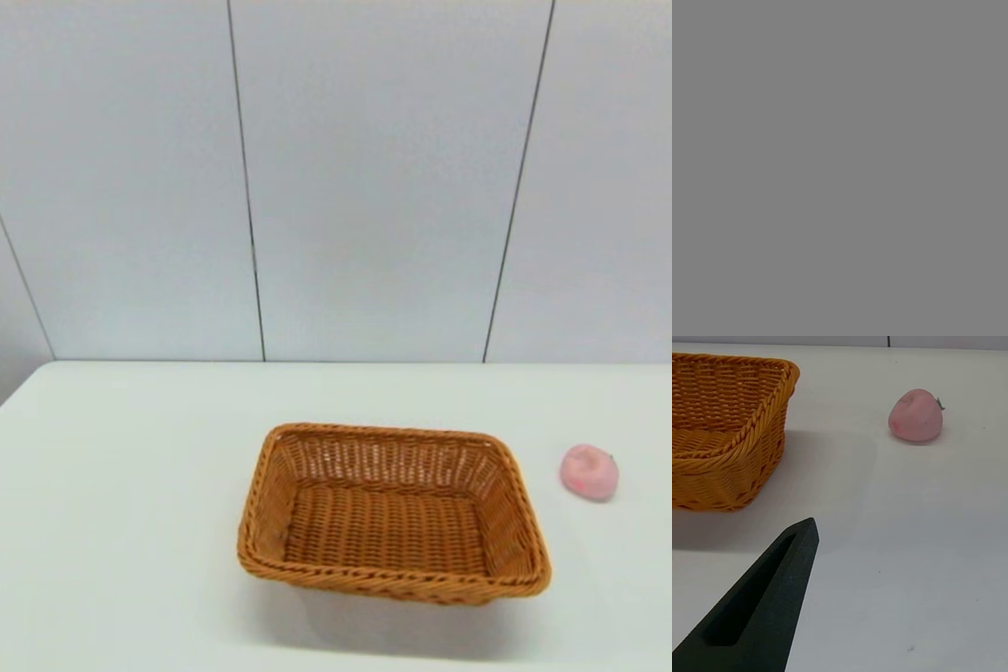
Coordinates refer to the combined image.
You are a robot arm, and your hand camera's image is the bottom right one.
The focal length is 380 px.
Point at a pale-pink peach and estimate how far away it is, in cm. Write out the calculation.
Location: (915, 415)
Edges: (912, 442), (920, 389)
Apparent span = √((920 - 912)² + (442 - 389)²) = 54 px
Real span ≈ 5.8 cm
Depth = focal length · real span / apparent span = 380 · 5.8 / 54 = 40.8 cm
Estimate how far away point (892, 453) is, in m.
0.40
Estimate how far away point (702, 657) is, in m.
0.07
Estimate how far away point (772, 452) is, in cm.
36.0
